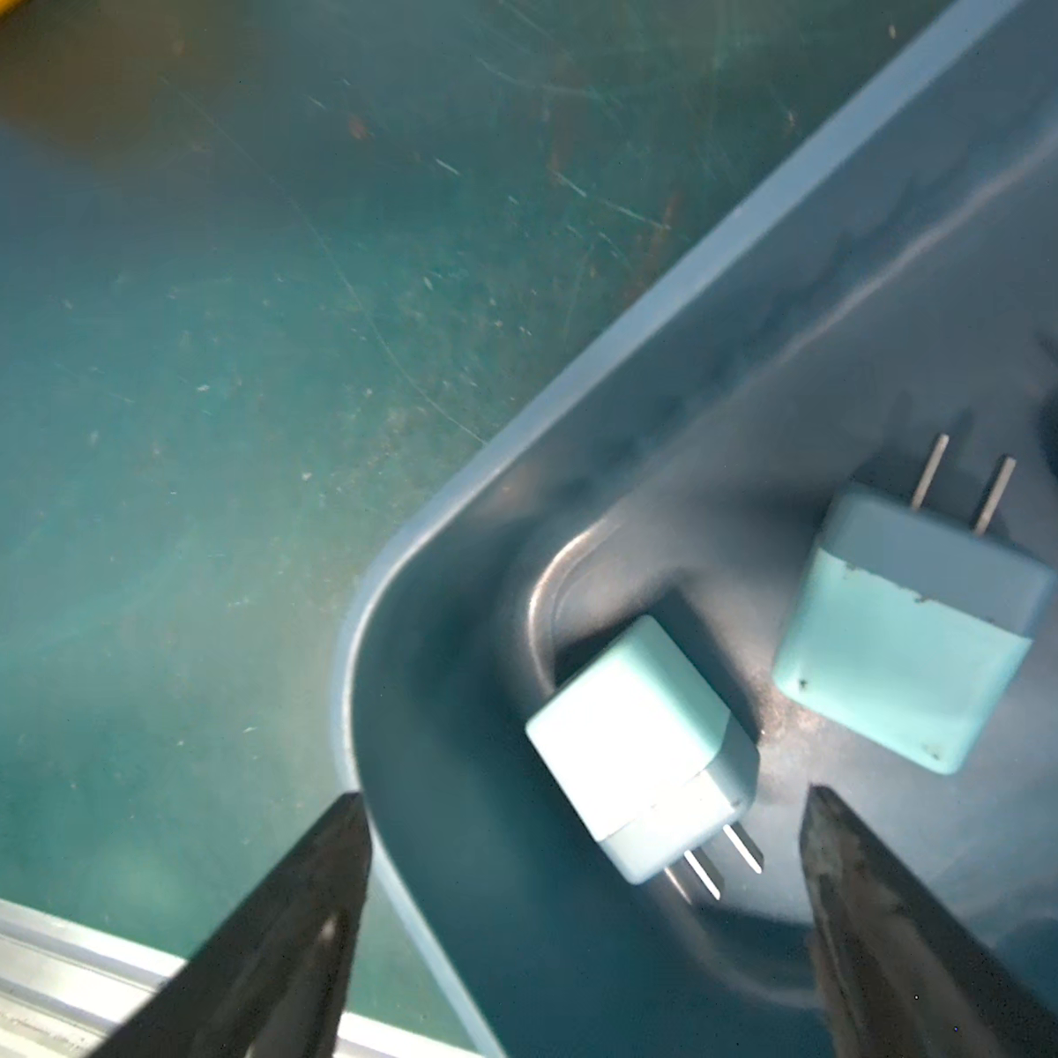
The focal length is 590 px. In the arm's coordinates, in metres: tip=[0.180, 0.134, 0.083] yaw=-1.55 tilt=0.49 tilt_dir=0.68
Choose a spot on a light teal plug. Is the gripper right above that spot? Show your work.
Light teal plug: pixel (652, 758)
Going straight down, the gripper lands at: (659, 713)
Gap right in the picture: about -0.002 m
Gap up in the picture: about -0.011 m
Picture right, in the arm's axes = (cos(yaw), sin(yaw)) = (cos(-1.55), sin(-1.55)) = (0.021, -1.000)
Picture up, in the arm's axes = (-sin(yaw), cos(yaw)) = (1.000, 0.021)
Move = gap right * picture right + gap up * picture up = -0.002 * (0.021, -1.000) + (-0.011) * (1.000, 0.021) = (-0.011, 0.002) m
Target = tip + move = (0.180, 0.134) + (-0.011, 0.002) = (0.169, 0.136) m
Length of the move = sqrt((-0.011)^2 + 0.002^2) = 0.011 m
Lined up (within 0.02 m)? 0.011 < 0.02, so yes
